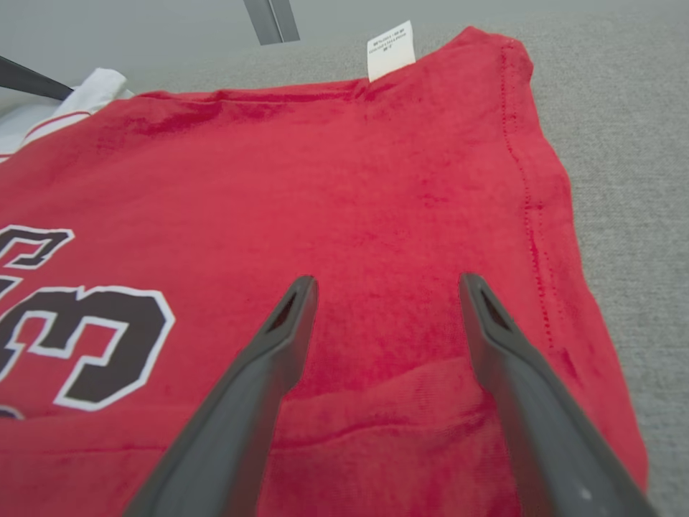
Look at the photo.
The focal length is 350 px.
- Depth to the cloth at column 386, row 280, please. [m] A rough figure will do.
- Approximately 0.12 m
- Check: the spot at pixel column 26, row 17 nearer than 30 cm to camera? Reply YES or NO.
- NO
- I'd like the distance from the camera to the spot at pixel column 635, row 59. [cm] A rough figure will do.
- Approximately 19 cm
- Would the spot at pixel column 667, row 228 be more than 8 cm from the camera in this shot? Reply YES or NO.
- YES
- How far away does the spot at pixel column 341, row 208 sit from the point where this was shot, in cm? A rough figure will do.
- Approximately 15 cm
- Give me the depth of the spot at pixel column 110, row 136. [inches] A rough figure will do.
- Approximately 8 in
